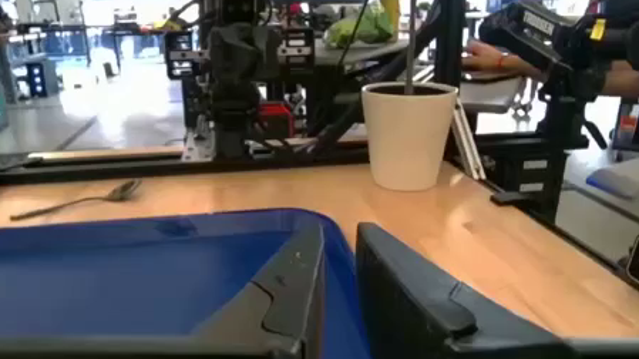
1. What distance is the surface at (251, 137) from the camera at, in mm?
Maybe 771 mm.
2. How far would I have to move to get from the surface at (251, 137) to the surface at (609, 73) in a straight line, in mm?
Best guess: 599 mm.
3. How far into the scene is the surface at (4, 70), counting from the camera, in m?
I'd estimate 4.913 m.
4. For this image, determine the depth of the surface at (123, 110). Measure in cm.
490.0 cm.
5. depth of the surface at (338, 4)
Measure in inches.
Roughly 53.5 in.
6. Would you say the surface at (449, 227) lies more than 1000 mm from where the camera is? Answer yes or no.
No.
